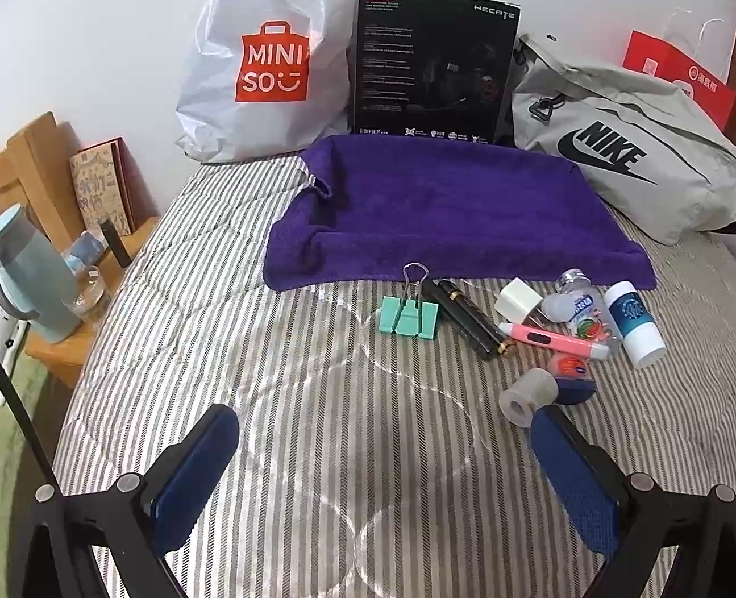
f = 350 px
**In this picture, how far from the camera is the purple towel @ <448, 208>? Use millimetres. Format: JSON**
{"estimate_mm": 357}

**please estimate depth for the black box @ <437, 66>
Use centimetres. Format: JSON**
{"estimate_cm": 38.3}

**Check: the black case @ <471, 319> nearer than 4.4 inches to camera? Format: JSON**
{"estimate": false}

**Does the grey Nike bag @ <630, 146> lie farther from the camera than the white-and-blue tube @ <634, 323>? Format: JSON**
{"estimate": true}

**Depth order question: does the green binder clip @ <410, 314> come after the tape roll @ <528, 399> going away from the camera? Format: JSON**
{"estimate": true}

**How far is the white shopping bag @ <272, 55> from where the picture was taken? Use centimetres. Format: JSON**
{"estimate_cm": 31.6}

